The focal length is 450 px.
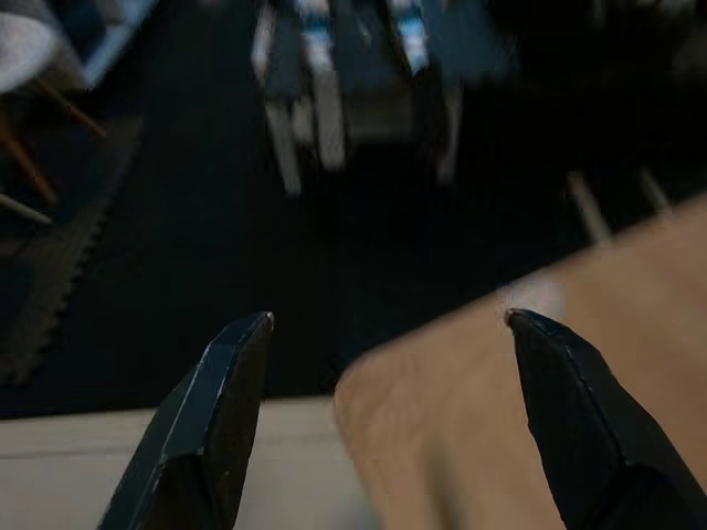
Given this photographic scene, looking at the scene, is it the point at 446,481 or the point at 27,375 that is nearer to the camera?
the point at 446,481

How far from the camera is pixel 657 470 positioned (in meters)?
0.062

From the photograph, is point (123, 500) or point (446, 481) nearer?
point (123, 500)

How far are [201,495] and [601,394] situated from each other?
0.065 meters

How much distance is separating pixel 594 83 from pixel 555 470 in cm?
98.0

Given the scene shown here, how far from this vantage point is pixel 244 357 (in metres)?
0.084

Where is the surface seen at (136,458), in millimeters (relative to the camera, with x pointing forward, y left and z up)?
(65, 32, -29)

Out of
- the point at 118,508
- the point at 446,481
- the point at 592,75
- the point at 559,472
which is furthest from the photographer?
the point at 592,75

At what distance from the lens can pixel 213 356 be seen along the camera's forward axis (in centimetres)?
8.1

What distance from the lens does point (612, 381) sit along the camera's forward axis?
7.6cm

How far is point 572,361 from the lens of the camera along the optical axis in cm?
8.0

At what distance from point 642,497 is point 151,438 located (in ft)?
0.237

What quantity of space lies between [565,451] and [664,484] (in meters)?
0.019

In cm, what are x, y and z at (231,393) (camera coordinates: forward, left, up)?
(7.7, 2.1, -2.3)

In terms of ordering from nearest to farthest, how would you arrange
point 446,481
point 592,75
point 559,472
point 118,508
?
point 118,508
point 559,472
point 446,481
point 592,75

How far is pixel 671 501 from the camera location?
0.060 m

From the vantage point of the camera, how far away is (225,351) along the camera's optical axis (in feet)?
0.270

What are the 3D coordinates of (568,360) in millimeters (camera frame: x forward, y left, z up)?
(81, -39, -18)

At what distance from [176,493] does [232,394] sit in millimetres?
18

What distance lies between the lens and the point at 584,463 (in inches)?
2.86

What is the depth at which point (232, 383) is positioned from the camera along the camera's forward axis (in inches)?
3.06
